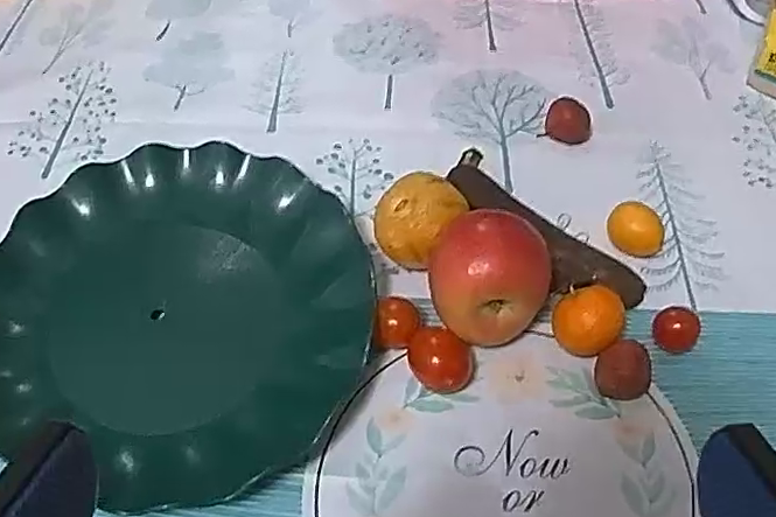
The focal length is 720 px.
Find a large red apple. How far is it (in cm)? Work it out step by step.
Location: (487, 270)
Edges: (452, 331), (524, 220)
Size in the image = √((524 − 452)² + (331 − 220)²) = 132 px
Actual size ≈ 6.7 cm
Depth = focal length × actual size / size in the image = 720 × 6.7 / 132 = 36.5 cm
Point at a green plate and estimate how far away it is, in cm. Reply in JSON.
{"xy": [182, 301], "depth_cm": 39.8}
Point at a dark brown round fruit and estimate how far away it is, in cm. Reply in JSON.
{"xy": [623, 370], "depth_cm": 35.3}
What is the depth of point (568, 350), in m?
0.374
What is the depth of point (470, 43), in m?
0.571
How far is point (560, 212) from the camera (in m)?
0.454
